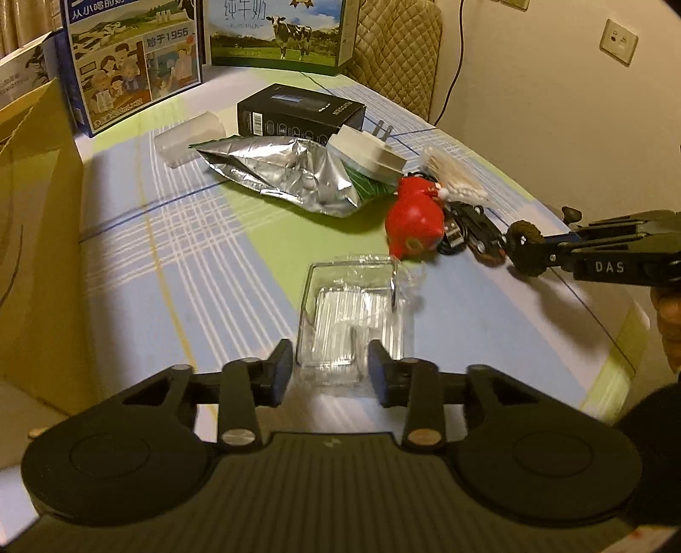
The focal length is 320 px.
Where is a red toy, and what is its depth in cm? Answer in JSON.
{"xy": [415, 223], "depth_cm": 21.6}
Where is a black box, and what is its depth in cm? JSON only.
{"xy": [280, 110], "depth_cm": 30.3}
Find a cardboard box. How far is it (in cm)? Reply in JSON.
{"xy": [299, 35], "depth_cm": 45.4}
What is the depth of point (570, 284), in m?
0.24
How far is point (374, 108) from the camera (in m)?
0.43
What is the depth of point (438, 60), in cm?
79.8
